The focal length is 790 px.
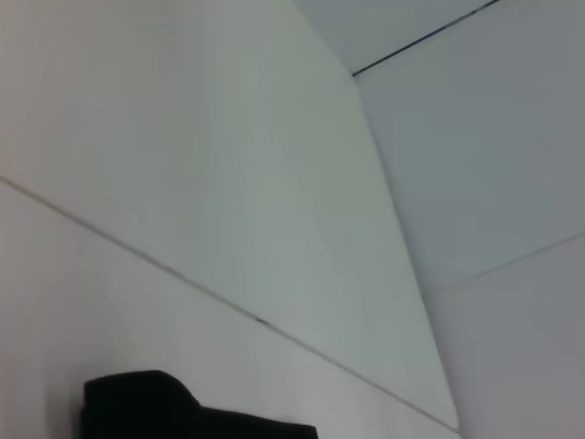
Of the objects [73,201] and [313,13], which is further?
[313,13]

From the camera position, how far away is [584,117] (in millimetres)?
981

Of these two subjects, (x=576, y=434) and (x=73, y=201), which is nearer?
(x=73, y=201)

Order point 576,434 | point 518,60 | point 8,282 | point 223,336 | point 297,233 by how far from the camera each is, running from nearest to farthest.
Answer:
point 8,282
point 223,336
point 297,233
point 576,434
point 518,60

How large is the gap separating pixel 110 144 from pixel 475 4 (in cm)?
75.5

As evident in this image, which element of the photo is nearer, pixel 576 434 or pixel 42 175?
pixel 42 175

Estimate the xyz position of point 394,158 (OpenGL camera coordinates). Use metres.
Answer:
(0.145, 0.087, -1.119)

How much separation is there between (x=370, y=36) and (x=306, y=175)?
0.405m

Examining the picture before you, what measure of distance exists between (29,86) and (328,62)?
27.79 inches

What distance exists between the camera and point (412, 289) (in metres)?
1.007

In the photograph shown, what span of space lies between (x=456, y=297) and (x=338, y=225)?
0.823 ft

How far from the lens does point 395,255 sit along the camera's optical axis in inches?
39.14

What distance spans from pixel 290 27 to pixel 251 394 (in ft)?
1.955

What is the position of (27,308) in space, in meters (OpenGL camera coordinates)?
(-0.120, -0.041, -0.364)

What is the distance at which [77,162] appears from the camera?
0.448m

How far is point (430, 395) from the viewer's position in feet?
2.887

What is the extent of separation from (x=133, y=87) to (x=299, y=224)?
0.236m

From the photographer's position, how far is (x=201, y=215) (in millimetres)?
557

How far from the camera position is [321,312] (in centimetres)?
68.8

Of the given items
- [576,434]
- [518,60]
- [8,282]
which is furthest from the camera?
[518,60]

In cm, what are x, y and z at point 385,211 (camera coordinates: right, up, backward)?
(12.2, 1.0, -104.0)

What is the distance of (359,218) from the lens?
91.6cm

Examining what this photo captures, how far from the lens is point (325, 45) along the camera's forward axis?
112.4cm
